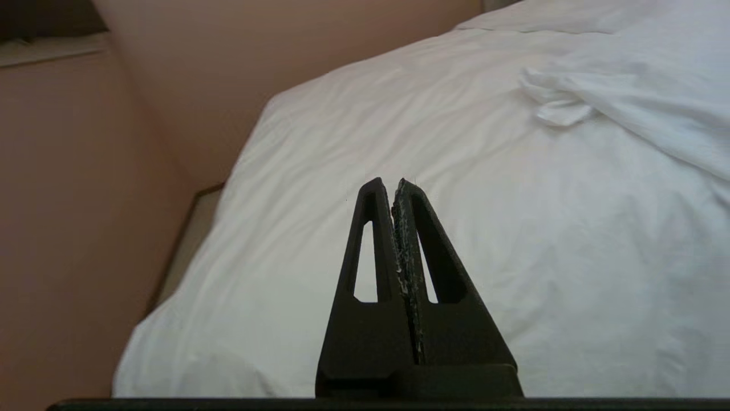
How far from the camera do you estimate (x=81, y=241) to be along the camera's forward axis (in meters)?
1.388

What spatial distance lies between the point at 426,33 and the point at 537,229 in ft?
8.373

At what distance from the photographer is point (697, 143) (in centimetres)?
54.2

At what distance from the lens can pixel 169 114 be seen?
2.483 m

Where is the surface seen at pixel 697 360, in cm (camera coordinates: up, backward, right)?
(-22.2, -53.7, 47.9)

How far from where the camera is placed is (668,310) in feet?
1.733

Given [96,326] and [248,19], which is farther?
[248,19]

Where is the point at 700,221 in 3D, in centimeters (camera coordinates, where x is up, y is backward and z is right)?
(-2.0, -51.1, 46.2)

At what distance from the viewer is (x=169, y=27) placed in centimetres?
222.0

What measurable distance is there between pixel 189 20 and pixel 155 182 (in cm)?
100.6

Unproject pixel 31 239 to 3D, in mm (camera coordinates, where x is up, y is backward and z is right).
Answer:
(-102, -1184, -1082)

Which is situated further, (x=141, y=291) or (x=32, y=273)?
(x=141, y=291)

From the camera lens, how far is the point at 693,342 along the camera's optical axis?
1.755 feet

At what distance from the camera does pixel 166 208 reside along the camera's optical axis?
214.2 centimetres

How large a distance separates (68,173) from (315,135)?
1112 millimetres

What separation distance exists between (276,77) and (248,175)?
1.843 m

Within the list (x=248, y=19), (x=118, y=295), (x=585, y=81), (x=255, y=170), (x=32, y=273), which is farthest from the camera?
(x=248, y=19)

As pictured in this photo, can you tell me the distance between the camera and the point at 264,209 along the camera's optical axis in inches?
28.84

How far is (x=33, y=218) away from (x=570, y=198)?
1559 mm

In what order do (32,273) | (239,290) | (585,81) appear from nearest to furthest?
1. (239,290)
2. (585,81)
3. (32,273)

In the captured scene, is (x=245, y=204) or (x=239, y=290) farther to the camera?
(x=245, y=204)

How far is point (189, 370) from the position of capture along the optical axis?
1.731ft

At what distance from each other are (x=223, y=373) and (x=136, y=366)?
0.203 meters
